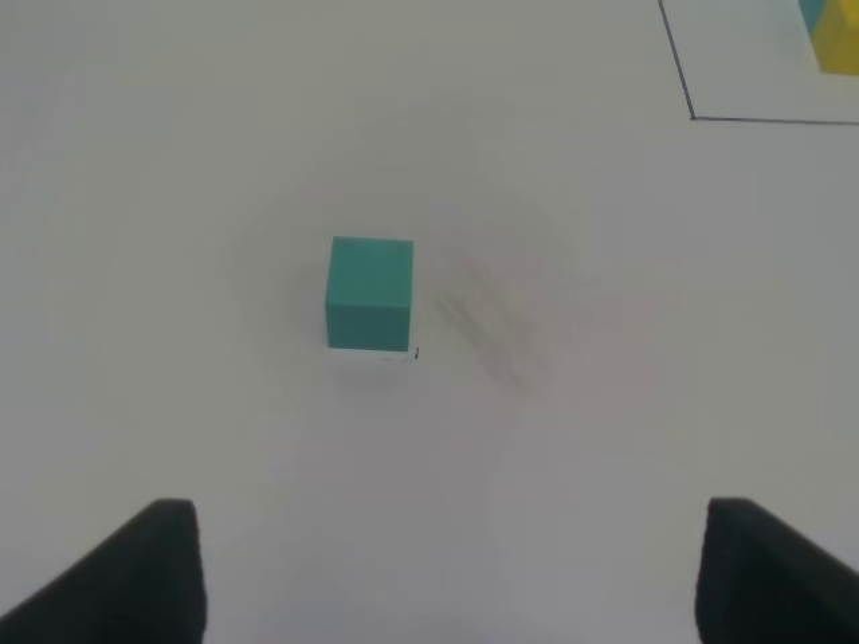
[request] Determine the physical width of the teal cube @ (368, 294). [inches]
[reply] 1.5 inches.
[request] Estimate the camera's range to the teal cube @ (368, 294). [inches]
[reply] 14.8 inches.
